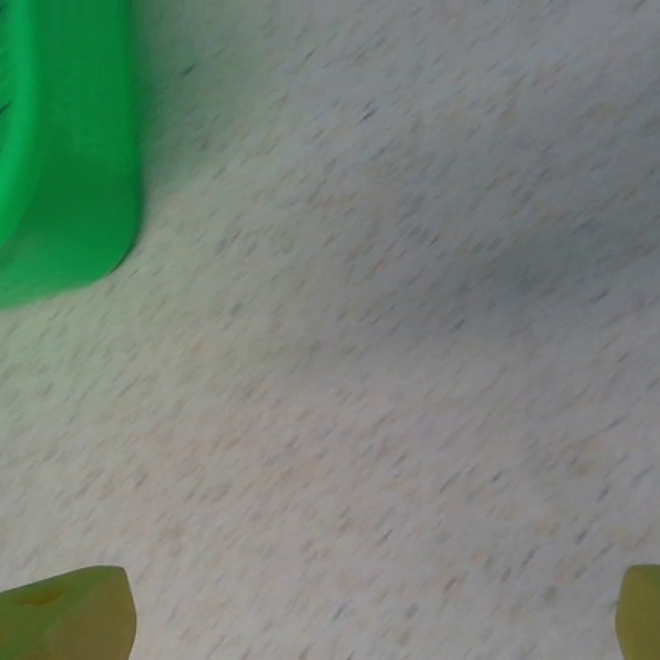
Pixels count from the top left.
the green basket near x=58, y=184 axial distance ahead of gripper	16.1 cm.
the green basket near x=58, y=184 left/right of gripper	Left.
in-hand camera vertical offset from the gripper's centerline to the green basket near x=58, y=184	3.7 cm up.
